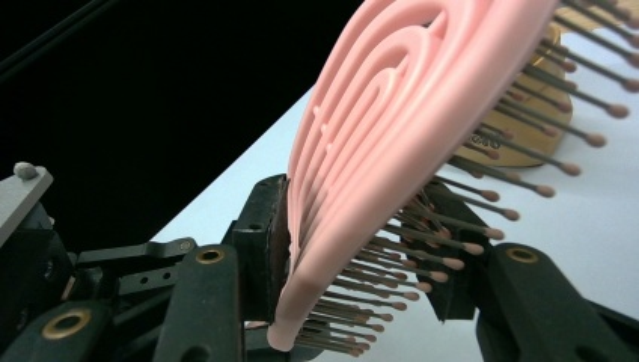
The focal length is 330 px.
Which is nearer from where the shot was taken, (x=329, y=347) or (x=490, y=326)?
(x=490, y=326)

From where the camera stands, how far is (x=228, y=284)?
6.2cm

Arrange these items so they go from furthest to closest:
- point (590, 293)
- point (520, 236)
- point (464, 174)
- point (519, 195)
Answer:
point (464, 174) > point (519, 195) > point (520, 236) > point (590, 293)

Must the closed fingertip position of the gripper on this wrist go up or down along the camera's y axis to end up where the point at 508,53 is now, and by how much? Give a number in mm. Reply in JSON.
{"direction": "up", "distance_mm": 30}

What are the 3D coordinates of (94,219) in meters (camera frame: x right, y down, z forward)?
(-0.731, 0.123, 1.060)

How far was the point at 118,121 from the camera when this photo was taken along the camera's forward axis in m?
1.03

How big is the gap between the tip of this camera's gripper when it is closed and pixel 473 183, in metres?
0.18

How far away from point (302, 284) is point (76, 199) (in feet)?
3.93

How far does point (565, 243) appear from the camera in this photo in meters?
0.18

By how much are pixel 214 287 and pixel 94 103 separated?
1.16 metres

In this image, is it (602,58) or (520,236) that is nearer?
(520,236)

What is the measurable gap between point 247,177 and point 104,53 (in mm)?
822

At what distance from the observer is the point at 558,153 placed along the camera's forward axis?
0.23 metres

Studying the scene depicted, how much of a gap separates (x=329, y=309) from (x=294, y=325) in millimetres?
28

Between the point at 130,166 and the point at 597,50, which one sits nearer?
the point at 597,50

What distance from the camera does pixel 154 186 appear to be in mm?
1150

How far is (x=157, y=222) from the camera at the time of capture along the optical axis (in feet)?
3.88

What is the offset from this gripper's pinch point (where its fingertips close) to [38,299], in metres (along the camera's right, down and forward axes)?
(-0.112, 0.035, 0.008)

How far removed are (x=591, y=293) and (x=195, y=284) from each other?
192mm

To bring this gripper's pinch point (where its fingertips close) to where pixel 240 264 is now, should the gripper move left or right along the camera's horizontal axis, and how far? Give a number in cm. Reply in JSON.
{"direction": "left", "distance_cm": 2.7}

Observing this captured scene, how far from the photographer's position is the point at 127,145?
3.481 feet

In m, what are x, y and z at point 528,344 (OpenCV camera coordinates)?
(0.036, 0.028, 0.056)

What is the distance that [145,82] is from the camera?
41.49 inches

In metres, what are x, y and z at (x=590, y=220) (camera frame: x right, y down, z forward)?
(0.156, 0.022, 0.186)

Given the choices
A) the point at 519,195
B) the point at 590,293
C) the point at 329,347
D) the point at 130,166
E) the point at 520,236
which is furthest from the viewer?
the point at 130,166

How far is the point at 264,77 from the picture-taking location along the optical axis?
134.7 cm
